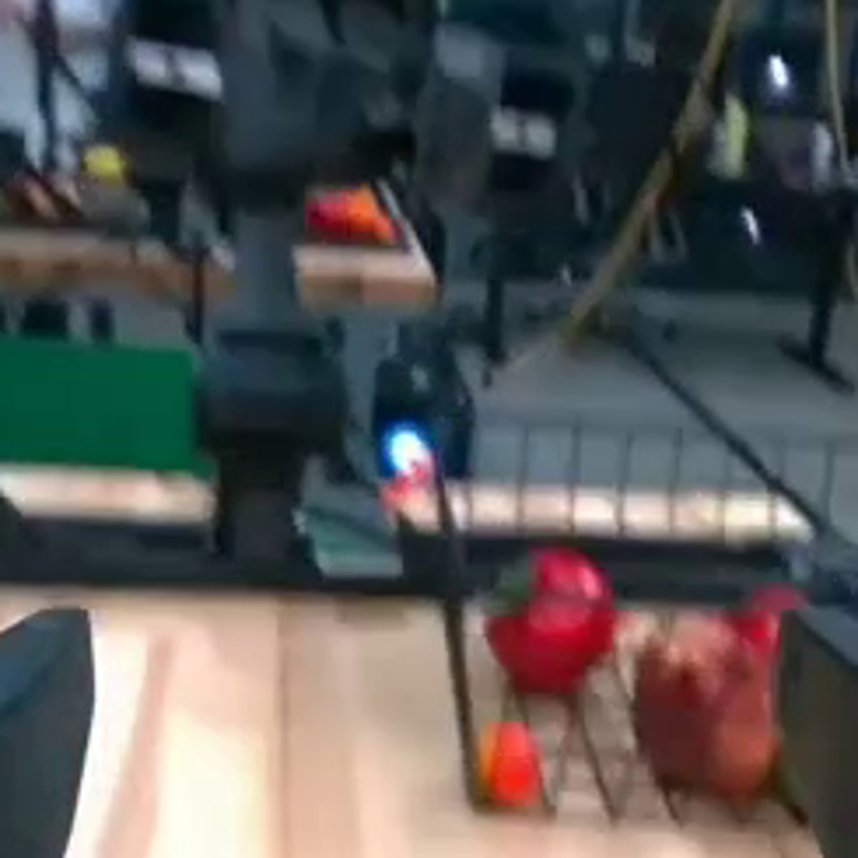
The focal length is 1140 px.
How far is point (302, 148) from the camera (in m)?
0.404
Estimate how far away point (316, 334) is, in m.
0.639
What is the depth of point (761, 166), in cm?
412.2
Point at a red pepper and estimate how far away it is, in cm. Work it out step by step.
Location: (551, 628)
Endpoints: (509, 678), (597, 569)
Apparent size = sqrt((597 - 509)^2 + (678 - 569)^2) = 140 px
True size: about 7.1 cm
Depth = focal length * true size / apparent size = 1140 * 7.1 / 140 = 57.8 cm
